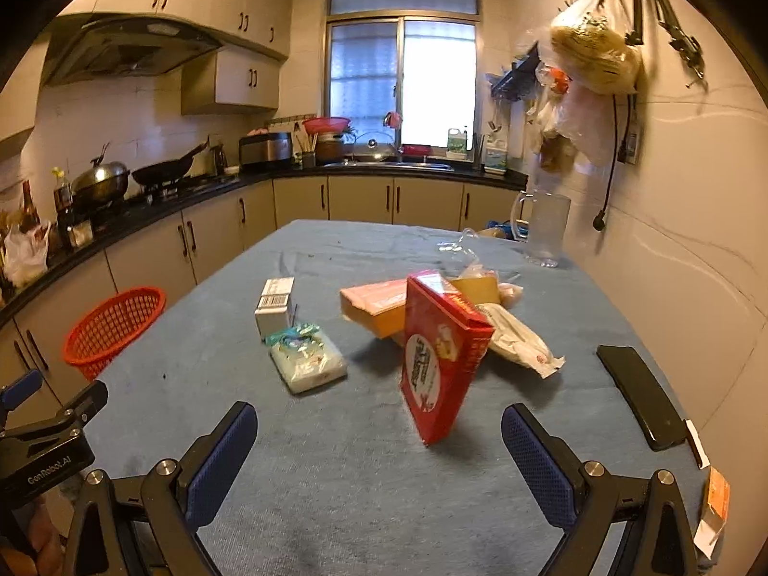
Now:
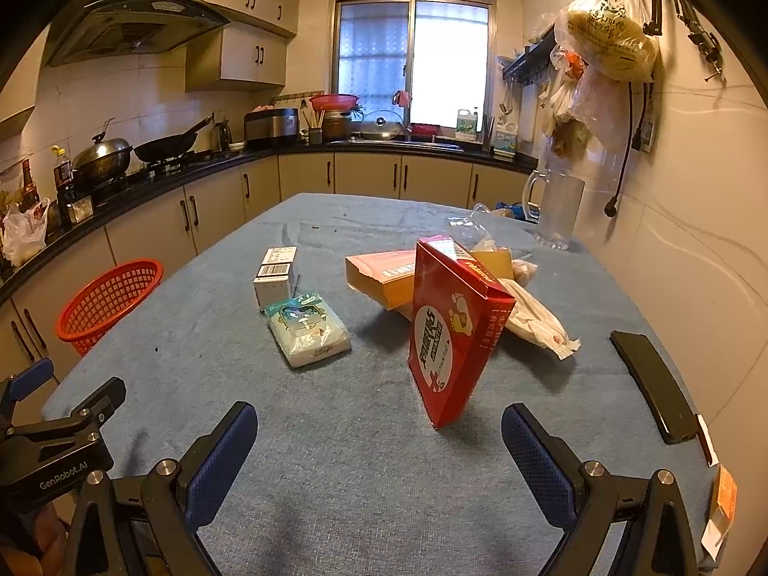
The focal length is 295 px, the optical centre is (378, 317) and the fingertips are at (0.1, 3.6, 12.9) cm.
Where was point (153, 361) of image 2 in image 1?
[161, 388]
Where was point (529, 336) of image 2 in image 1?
[514, 357]
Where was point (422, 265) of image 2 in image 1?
[411, 297]
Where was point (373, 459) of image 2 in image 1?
[370, 475]
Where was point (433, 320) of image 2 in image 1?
[422, 347]
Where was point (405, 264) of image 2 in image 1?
[396, 294]
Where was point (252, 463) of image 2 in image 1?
[259, 480]
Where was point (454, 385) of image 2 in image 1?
[442, 406]
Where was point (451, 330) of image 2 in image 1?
[438, 356]
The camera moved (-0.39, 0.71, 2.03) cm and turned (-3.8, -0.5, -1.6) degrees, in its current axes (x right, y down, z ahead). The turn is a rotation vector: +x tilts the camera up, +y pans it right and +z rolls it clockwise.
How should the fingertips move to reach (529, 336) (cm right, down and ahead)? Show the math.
Same point in image 1: (514, 357)
Lens distortion: too large to triangulate
Depth by eye ≈ 22.7 cm
Right of the camera ≈ 12.9 cm
Down from the camera ≈ 1.6 cm
From the fingertips = (right, down, depth) − fingertips = (12.9, 1.6, 22.7) − (0.1, 3.6, 12.9) = (12.8, -2.0, 9.8) cm
Is that point where the fingertips would close? no
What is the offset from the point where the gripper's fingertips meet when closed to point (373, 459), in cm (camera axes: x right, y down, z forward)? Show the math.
Same point in image 1: (370, 475)
Lens distortion: too large to triangulate
Depth by eye ≈ 16.8 cm
Right of the camera ≈ -0.3 cm
Down from the camera ≈ 8.8 cm
From the fingertips = (right, down, depth) − fingertips = (-0.3, 8.8, 16.8) − (0.1, 3.6, 12.9) = (-0.4, 5.2, 3.9) cm
Is that point where the fingertips would close? no
